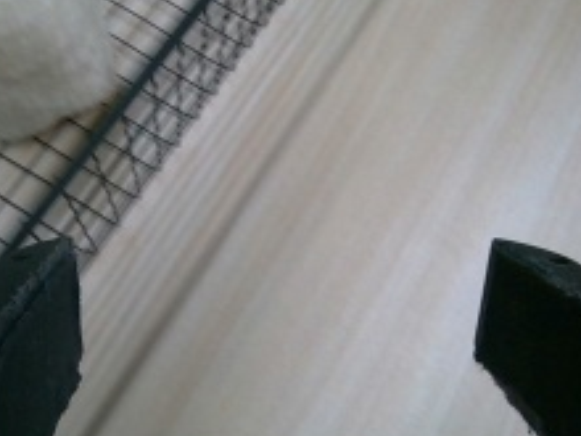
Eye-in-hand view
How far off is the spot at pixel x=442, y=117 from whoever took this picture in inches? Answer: 9.8
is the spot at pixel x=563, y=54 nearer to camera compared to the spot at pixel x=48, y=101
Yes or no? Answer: no
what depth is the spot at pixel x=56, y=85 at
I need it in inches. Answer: 7.0
